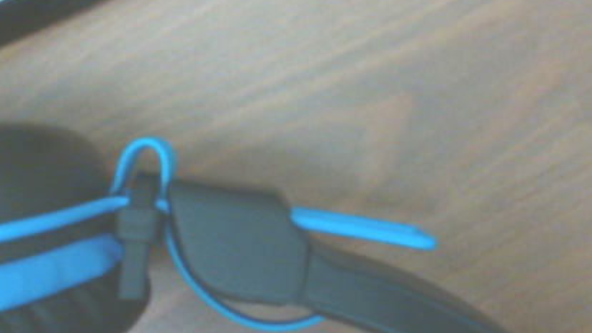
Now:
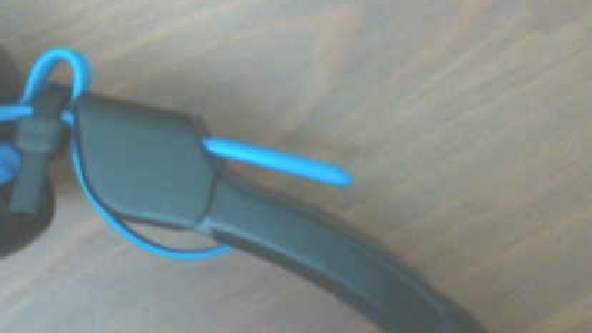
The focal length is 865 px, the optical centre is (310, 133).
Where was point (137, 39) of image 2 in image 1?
[195, 130]
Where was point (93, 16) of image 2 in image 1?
[152, 108]
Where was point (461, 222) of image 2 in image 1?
[512, 309]
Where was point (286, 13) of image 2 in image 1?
[339, 105]
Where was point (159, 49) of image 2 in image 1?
[215, 140]
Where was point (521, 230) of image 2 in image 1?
[572, 318]
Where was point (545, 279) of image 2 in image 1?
out of view
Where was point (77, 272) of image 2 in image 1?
out of view
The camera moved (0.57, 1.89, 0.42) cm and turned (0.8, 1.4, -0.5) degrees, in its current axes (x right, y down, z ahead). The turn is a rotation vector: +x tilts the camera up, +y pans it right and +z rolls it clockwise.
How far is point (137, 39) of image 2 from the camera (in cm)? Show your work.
Same point in image 1: (195, 130)
Lens distortion: small
Corrected for the turn = (195, 130) rotated by (-0.8, -1.4, 0.5) degrees = (173, 141)
Parallax in y = 141 − 39 = 102 px
Pixels from centre = 141 − 133 = 8 px
Depth = (focal length × move down − pixels from centre × move ahead) ÷ parallax = (865 × 1.89 − 8 × 0.42) ÷ 102 = (1634.85 − 3.36) ÷ 102 = 1631.49 ÷ 102 = 16.0 cm
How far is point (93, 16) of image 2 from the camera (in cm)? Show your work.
Same point in image 1: (152, 108)
Lens distortion: small
Corrected for the turn = (152, 108) rotated by (-0.8, -1.4, 0.5) degrees = (130, 119)
Parallax in y = 119 − 16 = 103 px
Pixels from centre = 119 − 133 = -14 px
Depth = (focal length × move down − pixels from centre × move ahead) ÷ parallax = (865 × 1.89 − (-14) × 0.42) ÷ 103 = (1634.85 − (-5.88)) ÷ 103 = 1640.73 ÷ 103 = 15.9 cm
